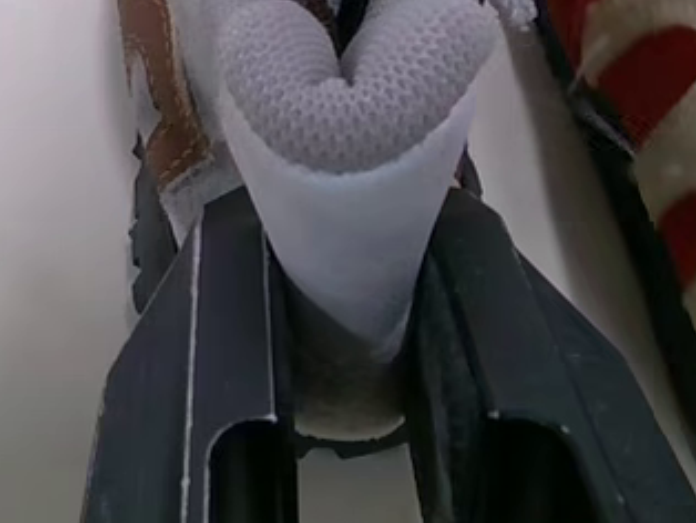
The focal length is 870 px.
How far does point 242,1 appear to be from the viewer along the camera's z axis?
73 mm

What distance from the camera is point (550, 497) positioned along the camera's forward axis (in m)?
0.07

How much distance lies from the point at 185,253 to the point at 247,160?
1.3 centimetres

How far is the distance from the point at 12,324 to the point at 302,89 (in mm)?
78

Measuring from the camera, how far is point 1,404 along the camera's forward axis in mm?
115

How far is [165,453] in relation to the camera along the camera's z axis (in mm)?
61

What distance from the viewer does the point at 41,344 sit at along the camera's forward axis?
120 millimetres

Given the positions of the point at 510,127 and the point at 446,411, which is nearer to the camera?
the point at 446,411

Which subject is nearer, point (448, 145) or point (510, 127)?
point (448, 145)

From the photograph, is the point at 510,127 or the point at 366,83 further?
the point at 510,127

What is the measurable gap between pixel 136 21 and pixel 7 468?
0.06 metres

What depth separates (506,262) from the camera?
0.250ft

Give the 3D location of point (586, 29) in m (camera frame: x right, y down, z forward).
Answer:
(0.039, -0.038, 0.146)

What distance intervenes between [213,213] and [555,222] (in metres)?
0.08

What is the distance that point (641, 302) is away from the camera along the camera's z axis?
14.2cm

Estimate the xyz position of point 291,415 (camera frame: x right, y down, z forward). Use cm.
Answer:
(-0.4, 1.1, 6.4)

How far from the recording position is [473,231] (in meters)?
0.08

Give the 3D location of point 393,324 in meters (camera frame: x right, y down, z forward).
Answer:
(0.004, 0.005, 0.077)

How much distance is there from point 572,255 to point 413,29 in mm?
88

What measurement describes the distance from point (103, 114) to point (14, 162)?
0.057ft

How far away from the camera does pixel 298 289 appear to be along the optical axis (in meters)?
0.07
